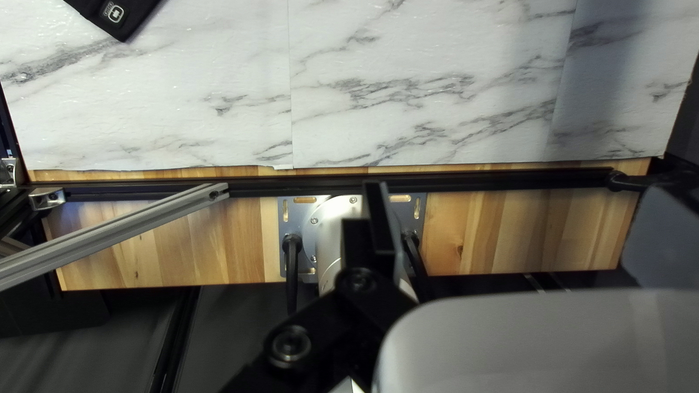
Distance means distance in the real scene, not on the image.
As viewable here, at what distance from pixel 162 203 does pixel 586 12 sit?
49.6 centimetres

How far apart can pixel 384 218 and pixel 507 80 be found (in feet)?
1.492

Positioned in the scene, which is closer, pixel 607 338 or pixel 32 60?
pixel 607 338

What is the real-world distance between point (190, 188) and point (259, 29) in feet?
0.652

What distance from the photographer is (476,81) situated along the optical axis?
0.520 meters

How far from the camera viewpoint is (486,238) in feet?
2.044

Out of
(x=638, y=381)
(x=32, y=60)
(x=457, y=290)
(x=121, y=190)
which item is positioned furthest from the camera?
(x=457, y=290)

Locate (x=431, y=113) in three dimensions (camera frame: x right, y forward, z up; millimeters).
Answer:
(94, 529, 96)

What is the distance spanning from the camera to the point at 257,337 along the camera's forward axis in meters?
0.975

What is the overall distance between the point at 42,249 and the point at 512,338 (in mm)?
436

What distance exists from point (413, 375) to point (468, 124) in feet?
1.645

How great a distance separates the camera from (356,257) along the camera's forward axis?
0.120 meters

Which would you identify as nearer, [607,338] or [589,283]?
[607,338]

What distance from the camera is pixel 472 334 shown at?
75mm

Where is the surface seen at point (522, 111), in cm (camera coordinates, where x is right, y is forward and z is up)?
(20.0, 54.2, 9.8)

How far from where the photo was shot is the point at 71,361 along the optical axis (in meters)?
0.876

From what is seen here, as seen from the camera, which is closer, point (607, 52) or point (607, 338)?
point (607, 338)

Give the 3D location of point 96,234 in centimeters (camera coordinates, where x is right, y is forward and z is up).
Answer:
(-23.9, 41.4, -3.6)

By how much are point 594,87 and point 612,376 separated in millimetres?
551

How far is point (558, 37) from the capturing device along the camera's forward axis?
509 mm

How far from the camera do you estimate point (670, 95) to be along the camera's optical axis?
555 millimetres

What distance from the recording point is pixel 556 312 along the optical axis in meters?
0.079

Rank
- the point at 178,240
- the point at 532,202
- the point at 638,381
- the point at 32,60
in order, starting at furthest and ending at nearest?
the point at 532,202 > the point at 178,240 > the point at 32,60 > the point at 638,381
